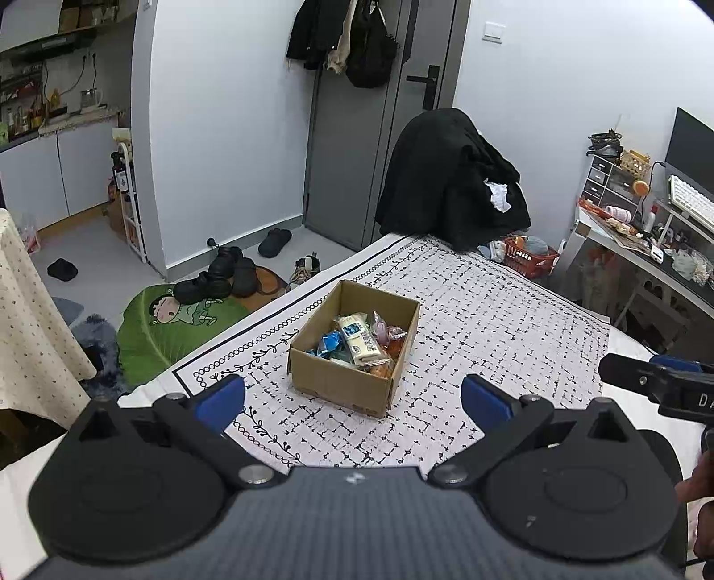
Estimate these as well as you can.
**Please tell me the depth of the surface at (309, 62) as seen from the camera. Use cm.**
Roughly 131.0 cm.

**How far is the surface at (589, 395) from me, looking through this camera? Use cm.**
Roughly 54.4 cm.

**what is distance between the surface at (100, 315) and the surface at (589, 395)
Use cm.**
Roughly 174.3 cm.

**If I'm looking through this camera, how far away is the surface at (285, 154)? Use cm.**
Roughly 168.3 cm.

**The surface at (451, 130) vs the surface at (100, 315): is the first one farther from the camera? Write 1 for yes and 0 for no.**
0

